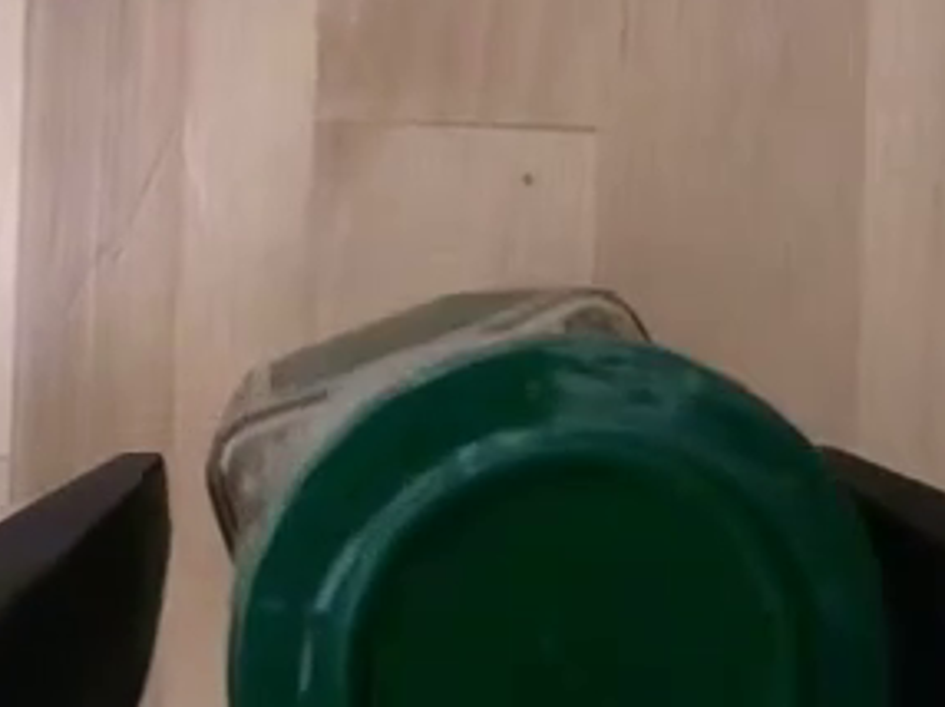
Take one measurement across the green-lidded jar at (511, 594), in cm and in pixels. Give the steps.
Actual size ≈ 4.5 cm
Endpoints: (232, 594), (880, 594)
Size in pixels = 880 - 232 = 648 px
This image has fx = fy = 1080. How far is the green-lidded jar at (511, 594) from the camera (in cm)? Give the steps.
Depth = focal length × actual size / size in pixels = 1080 × 4.5 / 648 = 7.5 cm
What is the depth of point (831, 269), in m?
0.184
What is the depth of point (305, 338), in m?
0.175
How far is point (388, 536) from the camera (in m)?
0.068
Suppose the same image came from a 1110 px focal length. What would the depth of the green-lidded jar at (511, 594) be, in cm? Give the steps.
Depth = focal length × actual size / size in pixels = 1110 × 4.5 / 648 = 7.7 cm
